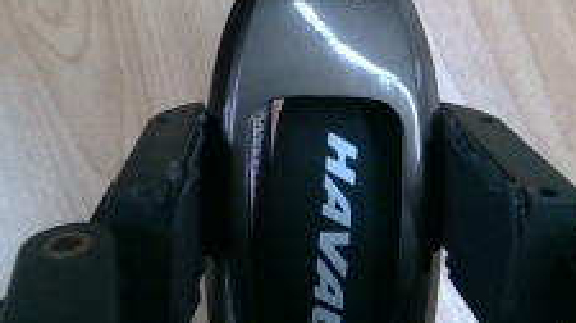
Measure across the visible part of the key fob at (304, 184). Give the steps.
Actual span ≈ 3.2 cm
Edge pixels: (208, 184), (426, 184)
Span in the image = 426 − 208 = 218 px
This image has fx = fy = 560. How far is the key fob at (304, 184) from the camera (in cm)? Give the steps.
Distance = focal length × actual span ÷ span in the image = 560 × 3.2 ÷ 218 = 8.2 cm
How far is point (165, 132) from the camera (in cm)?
8.5
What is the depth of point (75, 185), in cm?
15.9
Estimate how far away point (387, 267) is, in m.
0.082
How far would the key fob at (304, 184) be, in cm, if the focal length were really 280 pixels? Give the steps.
Distance = focal length × actual span ÷ span in the image = 280 × 3.2 ÷ 218 = 4.1 cm
